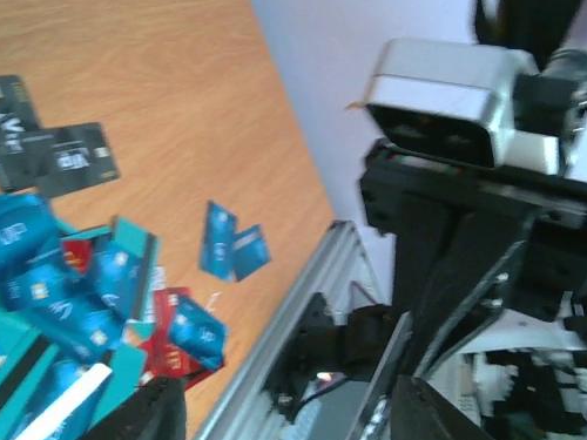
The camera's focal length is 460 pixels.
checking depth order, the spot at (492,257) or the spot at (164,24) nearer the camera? The spot at (492,257) is in front.
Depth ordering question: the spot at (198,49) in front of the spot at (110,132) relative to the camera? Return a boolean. False
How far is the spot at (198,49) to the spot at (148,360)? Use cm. I get 37 centimeters.
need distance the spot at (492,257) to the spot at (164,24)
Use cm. Estimated: 48 centimeters.
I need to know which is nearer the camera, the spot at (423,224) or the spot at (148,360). The spot at (423,224), I think.
